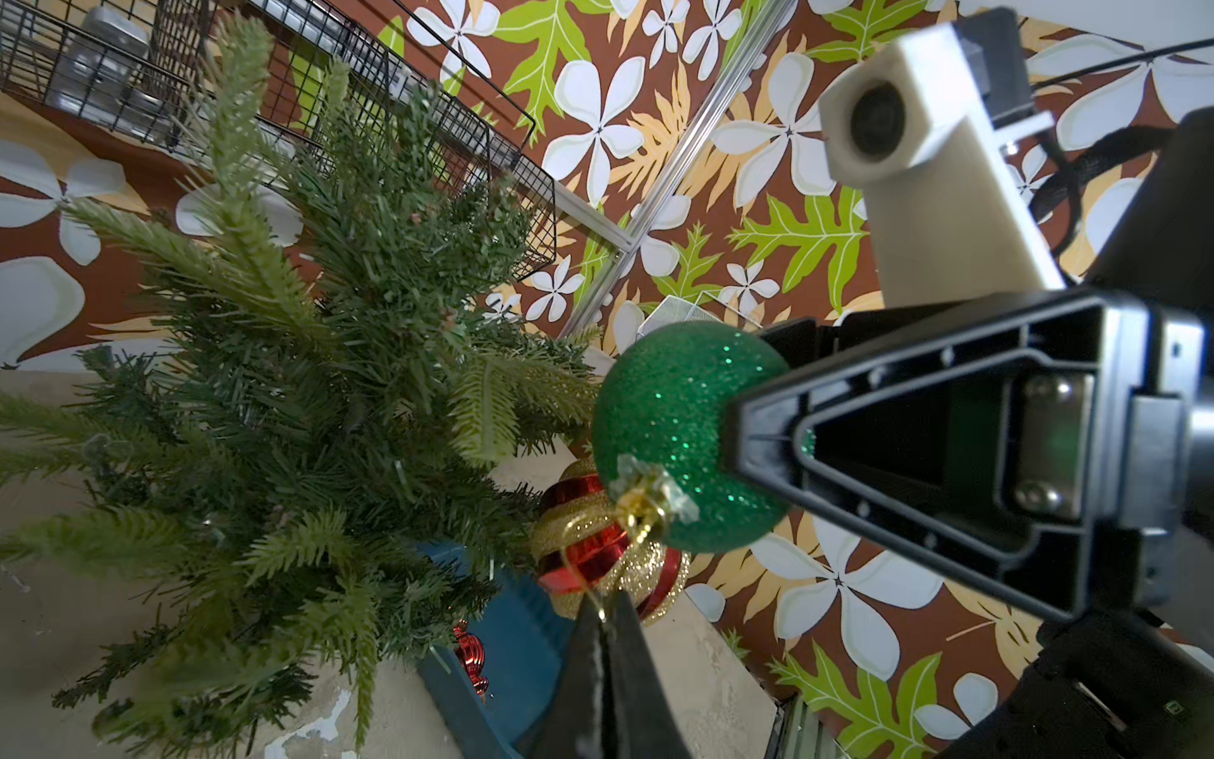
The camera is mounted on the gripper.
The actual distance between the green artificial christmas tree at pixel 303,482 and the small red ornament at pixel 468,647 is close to 29.3 centimetres.
